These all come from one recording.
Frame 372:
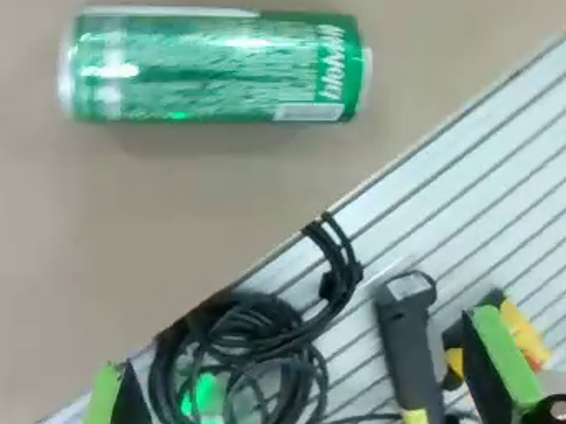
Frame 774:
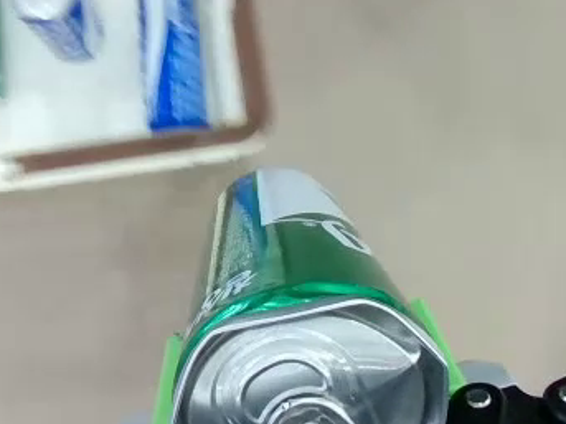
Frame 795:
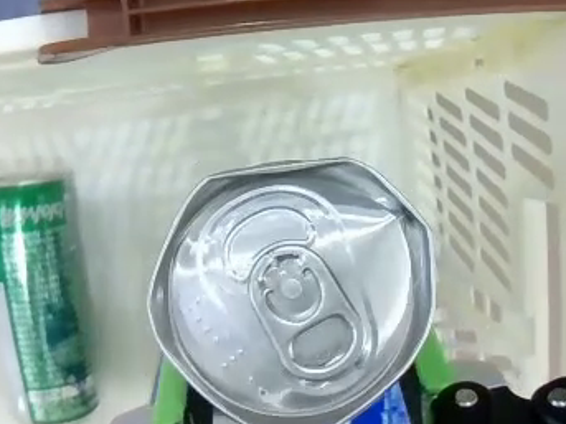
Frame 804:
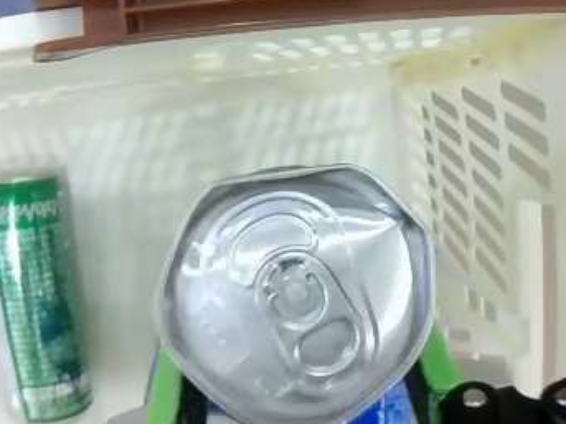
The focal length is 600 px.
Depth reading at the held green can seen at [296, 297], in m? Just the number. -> 0.119
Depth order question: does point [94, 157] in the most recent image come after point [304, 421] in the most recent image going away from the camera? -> yes
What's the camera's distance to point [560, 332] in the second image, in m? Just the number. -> 0.601
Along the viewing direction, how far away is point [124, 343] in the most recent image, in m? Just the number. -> 0.332
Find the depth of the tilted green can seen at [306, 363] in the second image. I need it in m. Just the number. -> 0.107
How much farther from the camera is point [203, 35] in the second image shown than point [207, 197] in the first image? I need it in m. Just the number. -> 0.182
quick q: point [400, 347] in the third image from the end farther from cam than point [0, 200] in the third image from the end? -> no
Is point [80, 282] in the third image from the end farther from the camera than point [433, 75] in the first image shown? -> yes
